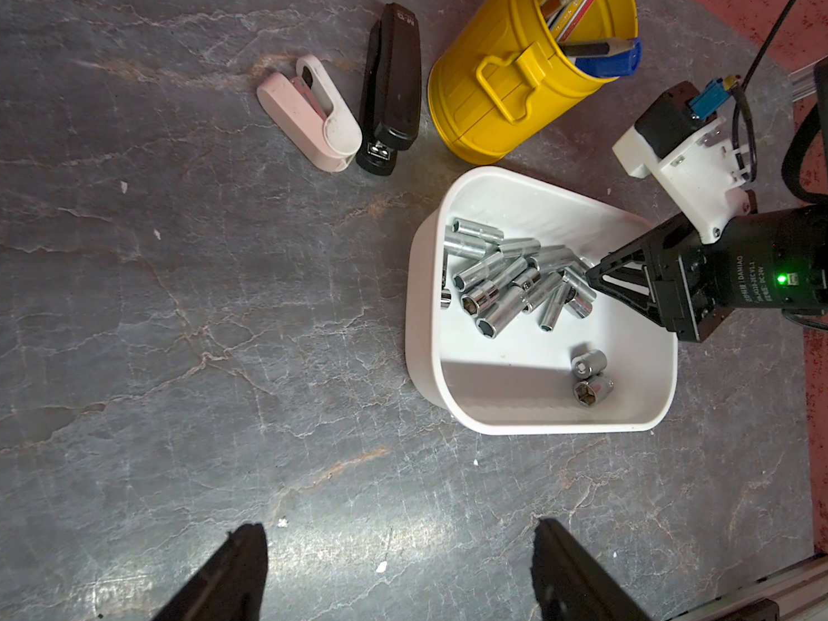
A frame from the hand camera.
Between the yellow cup and the small pink stapler @ (303,103), which would min() with key set to pixel x return, the small pink stapler @ (303,103) or the yellow cup?
Answer: the small pink stapler
Which of the yellow cup or the small pink stapler @ (303,103) does not have the other one to its right, from the camera's view?
Answer: the yellow cup
